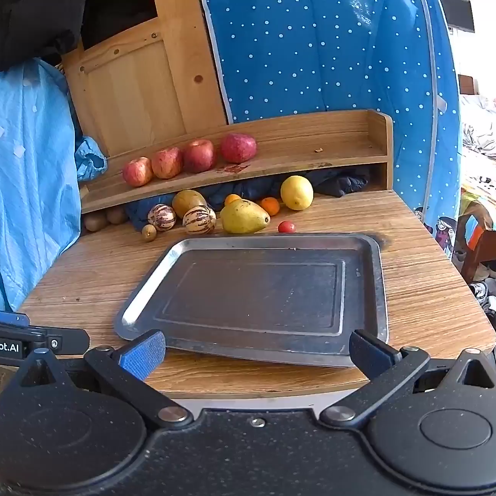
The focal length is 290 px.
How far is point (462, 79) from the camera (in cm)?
165.4
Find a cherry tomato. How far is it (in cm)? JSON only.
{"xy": [286, 227], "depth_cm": 41.0}
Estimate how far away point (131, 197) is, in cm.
51.6
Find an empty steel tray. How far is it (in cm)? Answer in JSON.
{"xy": [376, 290], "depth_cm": 28.1}
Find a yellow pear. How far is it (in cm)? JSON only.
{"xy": [242, 218], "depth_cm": 40.6}
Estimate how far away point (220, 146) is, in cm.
51.1
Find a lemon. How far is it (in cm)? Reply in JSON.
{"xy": [297, 193], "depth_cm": 44.4}
